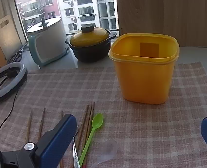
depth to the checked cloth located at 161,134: 29.2 centimeters.
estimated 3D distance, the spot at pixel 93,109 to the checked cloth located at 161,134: 17.8 centimeters.
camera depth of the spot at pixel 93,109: 38.5 centimeters.
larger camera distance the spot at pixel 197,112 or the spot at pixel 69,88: The spot at pixel 69,88.
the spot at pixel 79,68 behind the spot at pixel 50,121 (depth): 15.9 centimeters.
